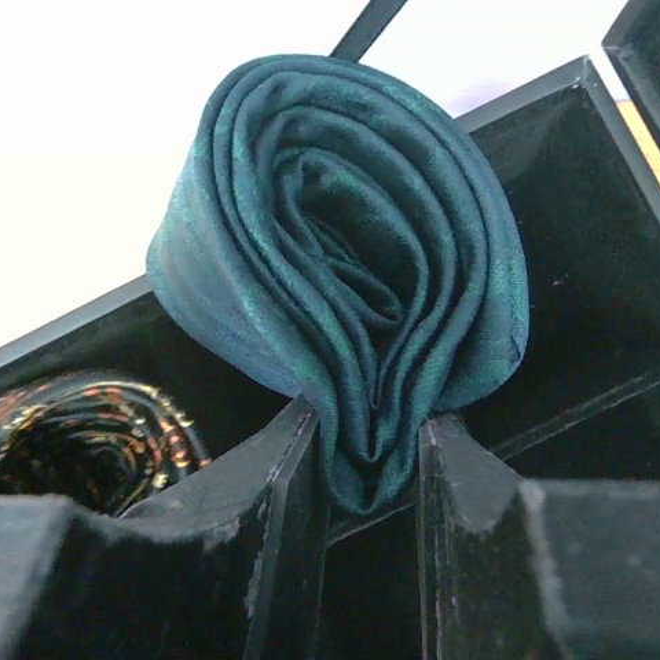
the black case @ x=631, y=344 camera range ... 201 millimeters
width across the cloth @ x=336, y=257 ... 86 millimeters
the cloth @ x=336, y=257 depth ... 132 millimeters
